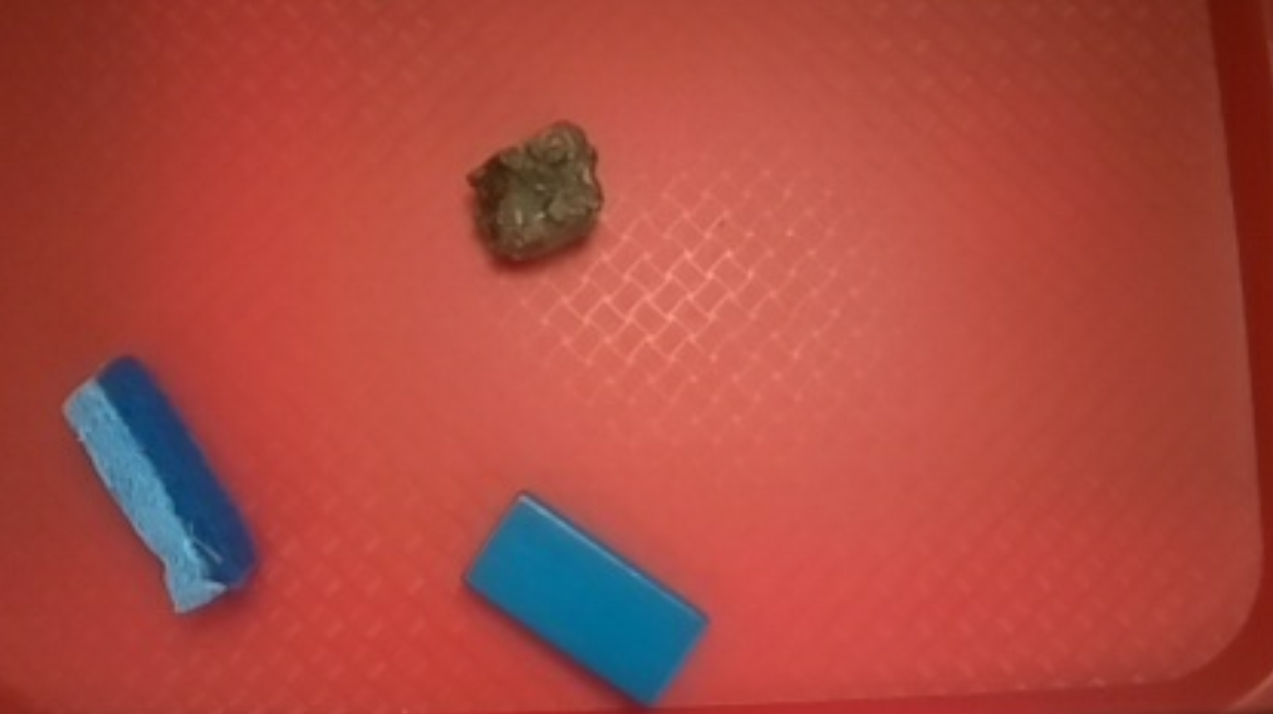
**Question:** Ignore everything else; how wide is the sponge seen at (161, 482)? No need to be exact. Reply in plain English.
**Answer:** Around 1 in, I'd say.

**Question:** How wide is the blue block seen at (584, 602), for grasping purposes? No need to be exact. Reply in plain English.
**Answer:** 1 in

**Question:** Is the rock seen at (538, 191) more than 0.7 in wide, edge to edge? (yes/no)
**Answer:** yes

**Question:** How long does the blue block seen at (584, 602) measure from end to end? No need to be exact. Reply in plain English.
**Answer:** Estimated 2 in.

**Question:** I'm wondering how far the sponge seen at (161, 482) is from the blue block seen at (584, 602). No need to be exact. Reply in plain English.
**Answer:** The distance is about 4 in.

